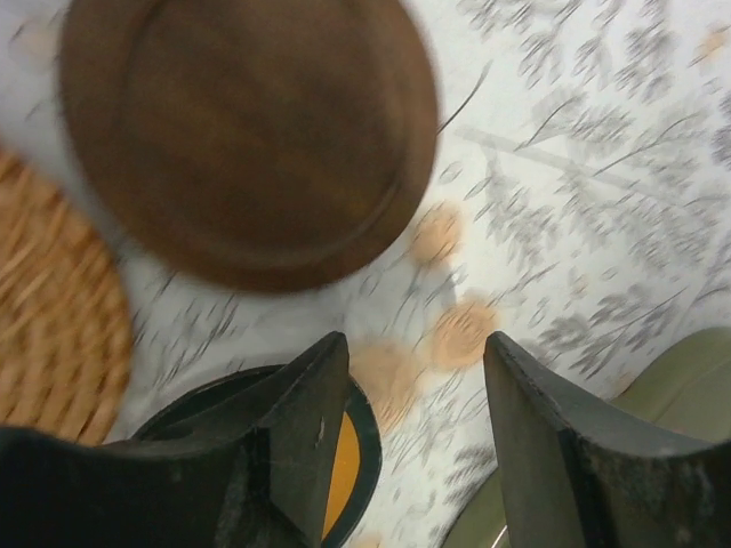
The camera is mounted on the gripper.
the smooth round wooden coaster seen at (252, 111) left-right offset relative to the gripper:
3.8 cm left
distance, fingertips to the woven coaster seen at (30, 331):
9.4 cm
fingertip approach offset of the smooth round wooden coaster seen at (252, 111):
2.3 cm
